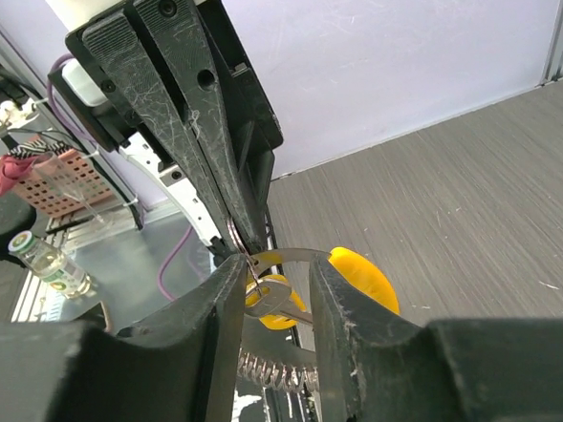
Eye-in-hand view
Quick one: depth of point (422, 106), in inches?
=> 34.1 in
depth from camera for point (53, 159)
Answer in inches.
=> 31.5 in
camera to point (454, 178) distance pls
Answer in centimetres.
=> 71.3 cm
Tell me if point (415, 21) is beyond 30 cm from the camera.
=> yep
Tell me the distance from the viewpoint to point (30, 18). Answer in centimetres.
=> 60.8 cm
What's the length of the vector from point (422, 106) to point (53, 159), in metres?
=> 0.826 m
